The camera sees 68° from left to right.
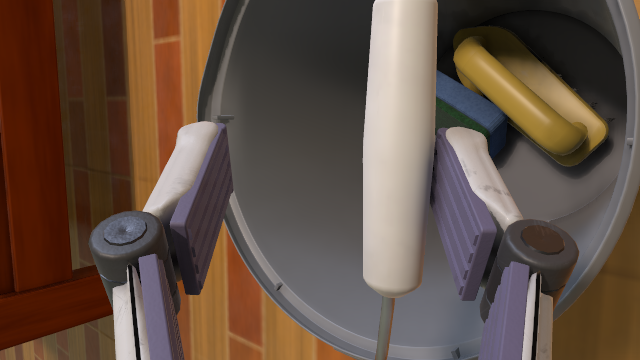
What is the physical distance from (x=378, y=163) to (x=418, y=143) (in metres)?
0.012

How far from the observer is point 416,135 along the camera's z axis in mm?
130

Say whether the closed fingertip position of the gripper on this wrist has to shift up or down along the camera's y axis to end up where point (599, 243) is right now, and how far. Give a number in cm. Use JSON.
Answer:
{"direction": "down", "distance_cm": 2.7}

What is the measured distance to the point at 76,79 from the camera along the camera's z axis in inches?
43.56

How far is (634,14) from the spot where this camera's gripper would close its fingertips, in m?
0.137

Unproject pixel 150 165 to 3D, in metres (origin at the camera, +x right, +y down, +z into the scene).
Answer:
(-0.330, -0.028, 0.929)

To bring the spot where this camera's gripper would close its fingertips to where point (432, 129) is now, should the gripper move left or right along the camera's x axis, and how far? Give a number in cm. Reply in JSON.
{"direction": "right", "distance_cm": 2.8}

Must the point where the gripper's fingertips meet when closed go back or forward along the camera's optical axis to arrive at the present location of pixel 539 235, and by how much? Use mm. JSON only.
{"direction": "back", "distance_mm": 36}

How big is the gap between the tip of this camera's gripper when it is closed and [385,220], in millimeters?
19

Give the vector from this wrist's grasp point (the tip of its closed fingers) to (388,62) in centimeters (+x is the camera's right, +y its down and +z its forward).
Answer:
(1.5, -3.2, -0.7)

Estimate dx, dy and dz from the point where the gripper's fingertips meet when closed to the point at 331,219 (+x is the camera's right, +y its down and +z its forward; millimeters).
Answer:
(7, 33, 271)

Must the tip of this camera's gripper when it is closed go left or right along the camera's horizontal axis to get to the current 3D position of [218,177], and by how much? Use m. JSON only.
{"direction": "left", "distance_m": 0.031}

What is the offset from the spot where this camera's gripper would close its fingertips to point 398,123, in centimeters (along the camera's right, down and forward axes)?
(1.8, -1.6, -0.7)

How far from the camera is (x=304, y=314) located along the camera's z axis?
0.325m

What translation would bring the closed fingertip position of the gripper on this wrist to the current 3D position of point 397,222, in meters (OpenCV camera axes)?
(0.019, 0.012, -0.002)

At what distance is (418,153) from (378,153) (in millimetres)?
11

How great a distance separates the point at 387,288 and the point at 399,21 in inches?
2.94

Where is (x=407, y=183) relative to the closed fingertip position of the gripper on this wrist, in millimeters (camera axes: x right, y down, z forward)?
(21, 1, -4)

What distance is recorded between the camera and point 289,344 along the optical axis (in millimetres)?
719

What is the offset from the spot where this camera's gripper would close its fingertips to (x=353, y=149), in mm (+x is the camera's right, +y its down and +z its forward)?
(29, -30, 322)
